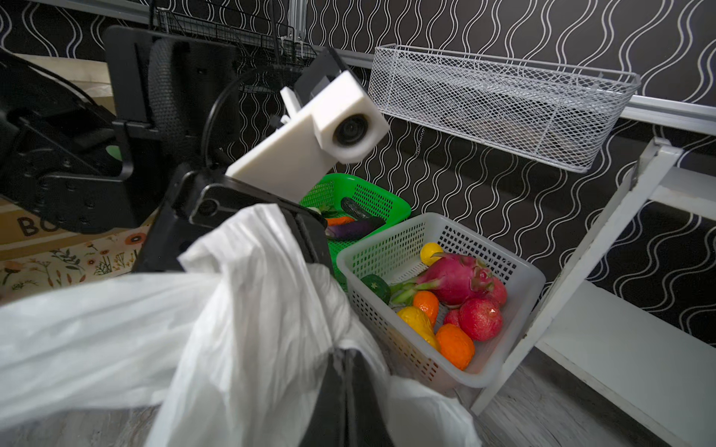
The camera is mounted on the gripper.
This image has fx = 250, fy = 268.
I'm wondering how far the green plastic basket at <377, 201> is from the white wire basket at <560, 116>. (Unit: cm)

43.8 cm

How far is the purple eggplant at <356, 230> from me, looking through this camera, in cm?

62.8 cm

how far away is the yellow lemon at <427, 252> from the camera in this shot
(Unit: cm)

58.9 cm

